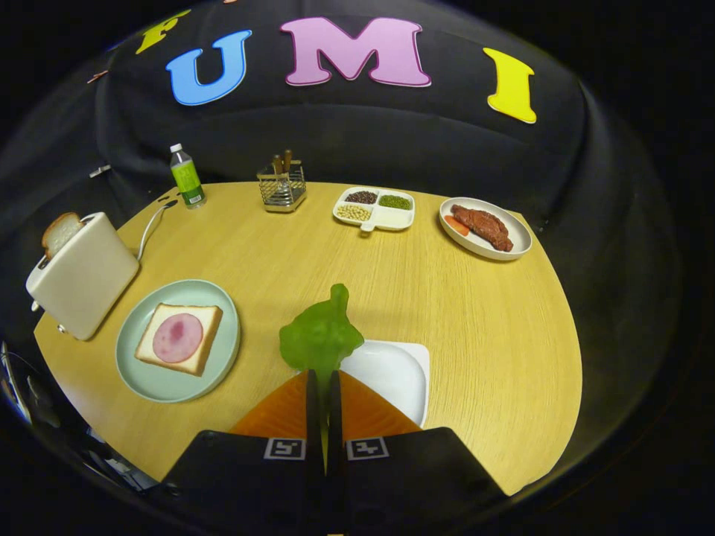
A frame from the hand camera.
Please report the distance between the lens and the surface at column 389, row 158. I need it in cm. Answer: ~59.8cm
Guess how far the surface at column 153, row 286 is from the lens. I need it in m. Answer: ~0.328m
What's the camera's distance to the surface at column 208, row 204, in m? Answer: ~0.569m
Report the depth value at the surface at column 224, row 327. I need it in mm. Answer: ~273mm
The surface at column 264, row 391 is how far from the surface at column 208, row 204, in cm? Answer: ~59.1cm
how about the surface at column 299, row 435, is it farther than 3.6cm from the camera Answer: yep
